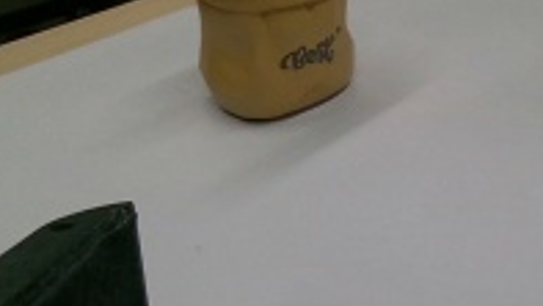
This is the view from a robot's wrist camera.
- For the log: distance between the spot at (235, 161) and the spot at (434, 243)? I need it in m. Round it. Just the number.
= 0.11
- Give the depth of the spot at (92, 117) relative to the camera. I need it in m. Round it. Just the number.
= 0.36
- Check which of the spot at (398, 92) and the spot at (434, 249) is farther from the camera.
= spot at (398, 92)
